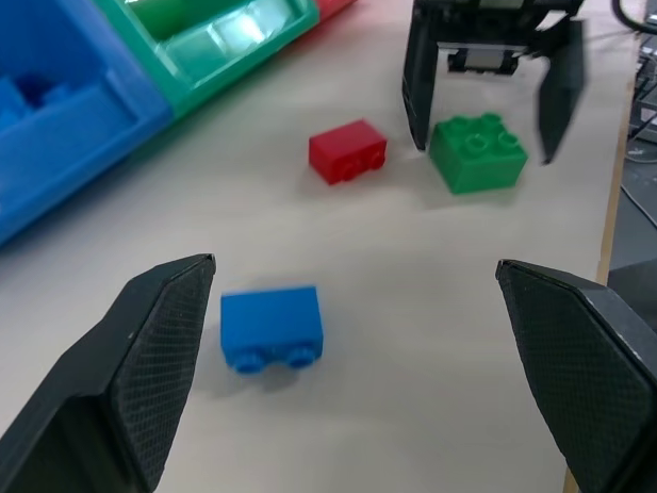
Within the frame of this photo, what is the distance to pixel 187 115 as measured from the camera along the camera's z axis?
0.744 ft

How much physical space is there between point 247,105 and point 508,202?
146 millimetres

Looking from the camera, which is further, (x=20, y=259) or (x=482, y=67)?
(x=482, y=67)

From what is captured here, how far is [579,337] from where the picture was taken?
7.2 centimetres

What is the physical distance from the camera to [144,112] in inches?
6.96

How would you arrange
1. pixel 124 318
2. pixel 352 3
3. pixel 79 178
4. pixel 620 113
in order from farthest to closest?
pixel 352 3 → pixel 620 113 → pixel 79 178 → pixel 124 318

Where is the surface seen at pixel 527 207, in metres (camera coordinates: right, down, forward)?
(0.090, -0.018, 0.189)

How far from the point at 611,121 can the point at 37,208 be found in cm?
27.2

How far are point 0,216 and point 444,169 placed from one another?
178 millimetres

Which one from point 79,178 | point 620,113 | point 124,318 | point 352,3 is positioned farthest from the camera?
point 352,3

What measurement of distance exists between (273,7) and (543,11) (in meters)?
0.144

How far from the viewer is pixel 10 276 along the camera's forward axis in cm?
15.9

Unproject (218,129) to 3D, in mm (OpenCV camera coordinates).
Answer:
(-58, -62, 220)

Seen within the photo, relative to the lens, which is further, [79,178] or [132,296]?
[79,178]

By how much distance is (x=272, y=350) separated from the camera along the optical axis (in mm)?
130

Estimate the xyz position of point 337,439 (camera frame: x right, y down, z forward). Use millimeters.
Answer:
(2, 56, 121)

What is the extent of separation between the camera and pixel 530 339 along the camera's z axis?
8.7 centimetres

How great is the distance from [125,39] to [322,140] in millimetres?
95

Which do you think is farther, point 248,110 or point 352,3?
point 352,3

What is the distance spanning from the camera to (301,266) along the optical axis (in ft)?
0.540

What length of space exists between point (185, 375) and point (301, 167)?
13.8 cm

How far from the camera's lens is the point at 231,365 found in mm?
133

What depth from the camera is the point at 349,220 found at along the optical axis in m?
0.183
